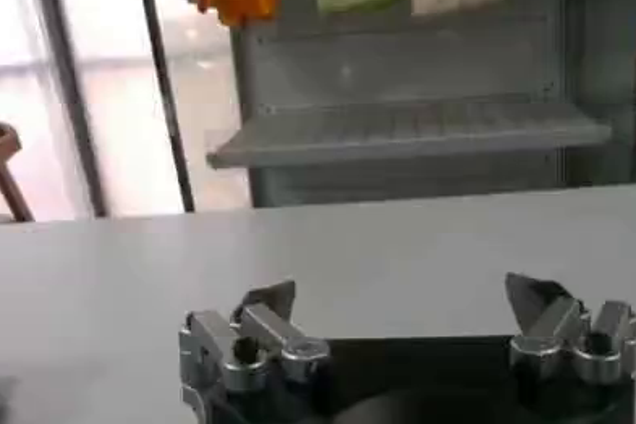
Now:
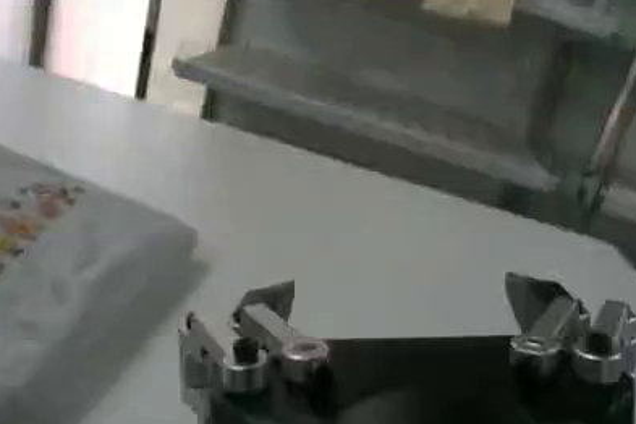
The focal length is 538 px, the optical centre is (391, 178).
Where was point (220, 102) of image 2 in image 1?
[266, 176]
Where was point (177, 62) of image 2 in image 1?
[209, 156]
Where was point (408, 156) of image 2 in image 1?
[457, 157]
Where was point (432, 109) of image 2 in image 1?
[463, 104]
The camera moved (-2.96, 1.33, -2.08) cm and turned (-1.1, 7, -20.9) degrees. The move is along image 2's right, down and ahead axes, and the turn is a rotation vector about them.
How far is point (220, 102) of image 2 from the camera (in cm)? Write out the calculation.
Same point in image 1: (266, 176)
Lens distortion: small
Corrected for the turn = (266, 176) rotated by (1.1, -7, 20.9) degrees = (207, 107)
Shift in x = 207 - 220 = -13 px
Pixels from centre = 207 - 391 = -184 px
Depth = (focal length · move right - pixels from centre · move ahead) / shift = (538 · (-2.96) - (-184) · (-2.08)) / (-13) = (-1592.48 - 382.72) / (-13) = -1975.2 / (-13) = 151.9 cm
